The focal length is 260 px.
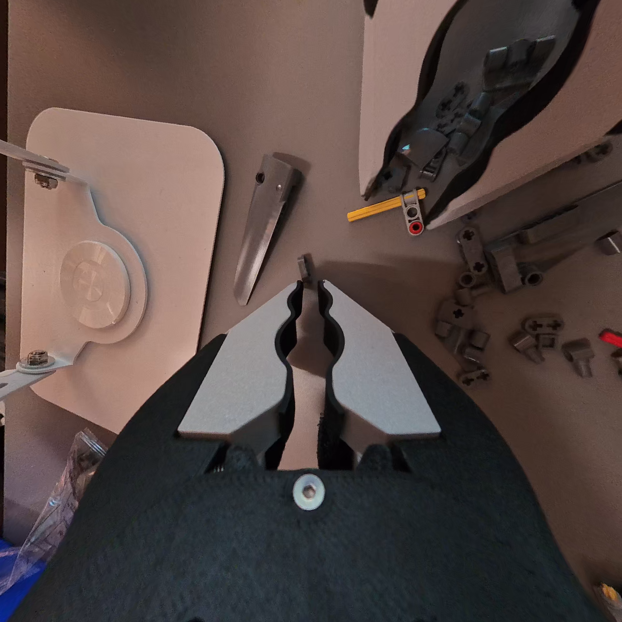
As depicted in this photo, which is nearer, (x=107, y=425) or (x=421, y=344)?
(x=421, y=344)

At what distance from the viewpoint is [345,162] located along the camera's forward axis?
142 millimetres

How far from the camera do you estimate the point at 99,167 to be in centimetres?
18.0

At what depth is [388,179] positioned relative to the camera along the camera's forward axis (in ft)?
0.43

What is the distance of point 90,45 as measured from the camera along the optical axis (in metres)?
0.17

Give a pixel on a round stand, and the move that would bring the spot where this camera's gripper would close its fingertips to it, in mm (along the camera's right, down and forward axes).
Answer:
[118,252], offset (-133, -25, 28)

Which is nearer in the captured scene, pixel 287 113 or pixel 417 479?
pixel 417 479

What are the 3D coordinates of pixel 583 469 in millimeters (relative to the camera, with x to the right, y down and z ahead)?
(136, 79, 130)

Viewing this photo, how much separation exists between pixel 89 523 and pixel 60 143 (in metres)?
0.25

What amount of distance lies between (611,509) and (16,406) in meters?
0.43

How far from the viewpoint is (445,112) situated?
12.4 centimetres

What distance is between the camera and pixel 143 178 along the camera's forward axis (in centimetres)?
17.2

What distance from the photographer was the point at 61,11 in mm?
176

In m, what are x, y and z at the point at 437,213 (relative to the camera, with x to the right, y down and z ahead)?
(0.056, -0.043, 0.115)

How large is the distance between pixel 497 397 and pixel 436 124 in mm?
141

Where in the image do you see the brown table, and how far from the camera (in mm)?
(303, 101), 144 mm

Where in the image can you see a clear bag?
[67,488]

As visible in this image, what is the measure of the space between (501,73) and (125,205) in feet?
0.73

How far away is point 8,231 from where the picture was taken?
21.4 cm

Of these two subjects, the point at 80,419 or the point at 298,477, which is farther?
the point at 80,419

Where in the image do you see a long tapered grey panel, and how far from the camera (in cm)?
[266, 222], 14.9 cm
